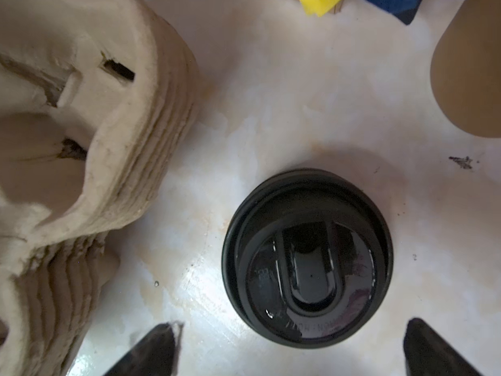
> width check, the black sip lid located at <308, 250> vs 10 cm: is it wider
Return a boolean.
false
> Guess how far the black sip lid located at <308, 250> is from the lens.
12.4 cm
